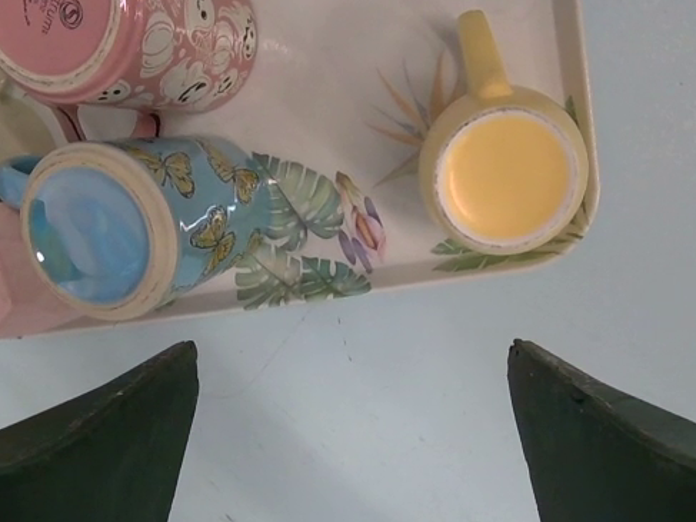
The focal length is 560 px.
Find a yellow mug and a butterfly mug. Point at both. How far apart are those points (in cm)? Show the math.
Yellow mug: pixel (505, 160), depth ≈ 21.8 cm
Butterfly mug: pixel (133, 220), depth ≈ 24.6 cm
Gap across the image ≈ 15.8 cm
Depth gap = 24.6 - 21.8 = 2.8 cm
Distance = √(gap across the image² + depth gap²) = √(15.8² + 2.8²) = 16.0 cm
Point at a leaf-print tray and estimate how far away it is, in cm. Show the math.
Location: (356, 73)
Edge pixels: (165, 129), (592, 121)
Apparent size = √((592 - 165)² + (129 - 121)²) = 427 px
True size ≈ 25.2 cm
Distance = focal length · true size / apparent size = 560 · 25.2 / 427 = 33.0 cm
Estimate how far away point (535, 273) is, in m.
0.33
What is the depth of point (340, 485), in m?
0.40
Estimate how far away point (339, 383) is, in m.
0.38
